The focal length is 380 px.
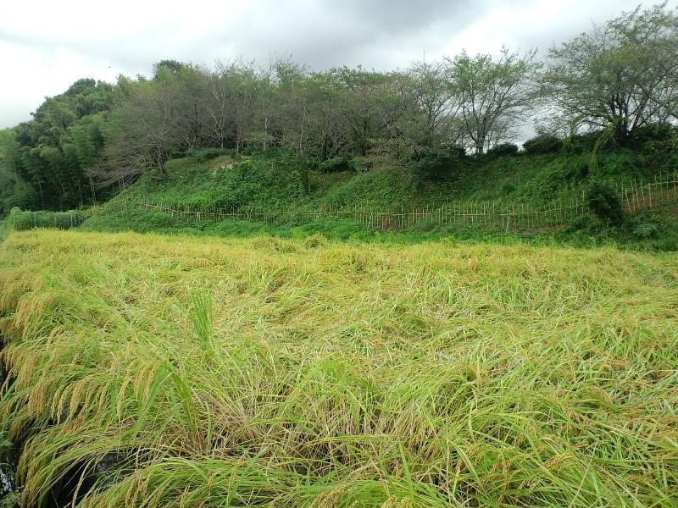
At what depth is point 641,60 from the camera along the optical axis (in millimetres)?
10883

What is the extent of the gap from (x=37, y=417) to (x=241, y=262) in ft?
9.67

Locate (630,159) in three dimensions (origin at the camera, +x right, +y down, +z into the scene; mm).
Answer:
(9206, -2988, 11984)

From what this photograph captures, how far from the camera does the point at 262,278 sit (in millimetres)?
4023

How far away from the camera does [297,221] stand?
15.8 metres

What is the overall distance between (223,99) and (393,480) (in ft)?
88.0

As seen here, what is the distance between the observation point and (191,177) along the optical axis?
2208 centimetres

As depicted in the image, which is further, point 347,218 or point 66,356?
point 347,218

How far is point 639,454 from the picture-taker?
1.29 metres

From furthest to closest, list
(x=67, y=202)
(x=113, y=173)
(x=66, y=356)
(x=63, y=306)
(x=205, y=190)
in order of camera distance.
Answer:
(x=67, y=202) → (x=113, y=173) → (x=205, y=190) → (x=63, y=306) → (x=66, y=356)

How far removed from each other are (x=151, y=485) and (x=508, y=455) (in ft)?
4.18

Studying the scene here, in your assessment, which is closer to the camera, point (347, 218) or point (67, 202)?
point (347, 218)

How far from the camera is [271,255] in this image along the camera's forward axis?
227 inches

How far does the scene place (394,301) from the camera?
318 centimetres

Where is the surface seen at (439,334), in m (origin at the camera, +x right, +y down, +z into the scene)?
(0.67, 0.54, 2.54)

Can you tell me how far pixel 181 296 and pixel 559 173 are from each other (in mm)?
13407

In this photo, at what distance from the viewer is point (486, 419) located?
4.97 ft

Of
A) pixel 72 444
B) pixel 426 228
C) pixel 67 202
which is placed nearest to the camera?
pixel 72 444

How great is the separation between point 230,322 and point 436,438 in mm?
1856

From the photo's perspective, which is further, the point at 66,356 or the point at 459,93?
the point at 459,93

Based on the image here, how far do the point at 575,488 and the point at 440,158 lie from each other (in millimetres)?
14820

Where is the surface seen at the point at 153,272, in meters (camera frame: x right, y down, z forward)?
(-2.16, 0.21, 4.42)

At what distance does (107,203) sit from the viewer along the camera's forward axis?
22.2 metres
